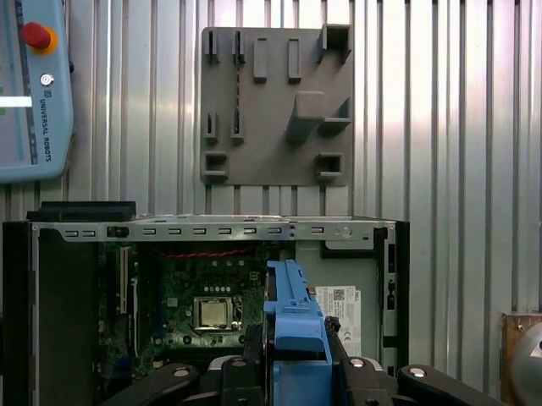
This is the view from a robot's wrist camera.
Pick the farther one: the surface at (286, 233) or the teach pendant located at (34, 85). the teach pendant located at (34, 85)
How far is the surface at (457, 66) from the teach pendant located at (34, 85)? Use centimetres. around 57.1 centimeters
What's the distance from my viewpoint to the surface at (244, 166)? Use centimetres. around 45.7 centimeters
